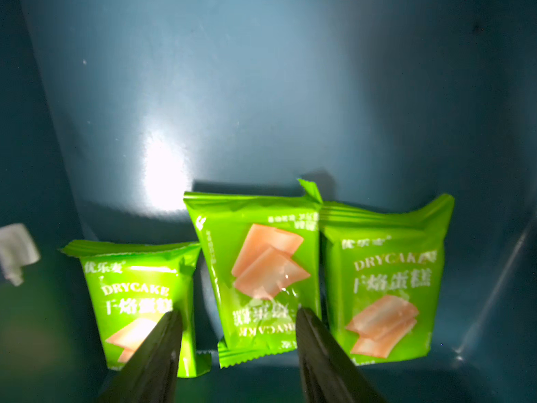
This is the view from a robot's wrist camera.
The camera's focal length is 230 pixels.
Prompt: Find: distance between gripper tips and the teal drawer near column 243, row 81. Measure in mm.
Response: 91

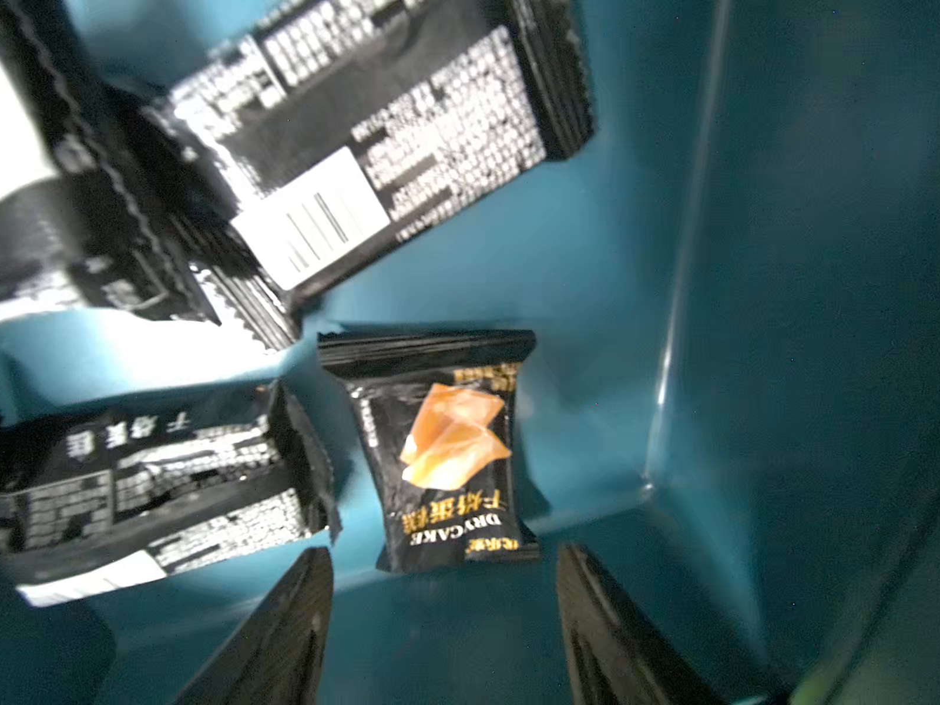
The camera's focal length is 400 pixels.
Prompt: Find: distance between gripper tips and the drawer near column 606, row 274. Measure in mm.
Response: 85

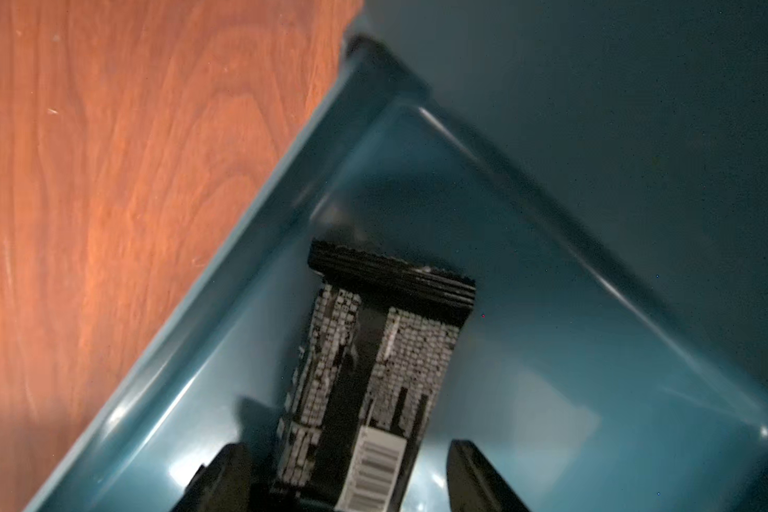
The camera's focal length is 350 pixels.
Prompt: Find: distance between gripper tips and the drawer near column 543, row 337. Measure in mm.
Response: 79

